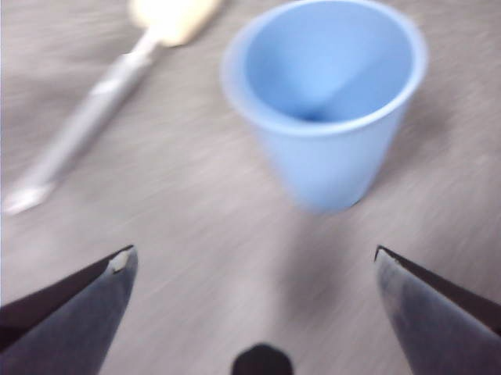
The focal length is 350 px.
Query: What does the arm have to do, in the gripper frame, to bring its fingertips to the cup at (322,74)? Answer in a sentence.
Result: Shift 3.5 cm right, 6.0 cm up and 8.0 cm forward.
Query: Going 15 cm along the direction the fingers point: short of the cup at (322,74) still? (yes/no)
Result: no
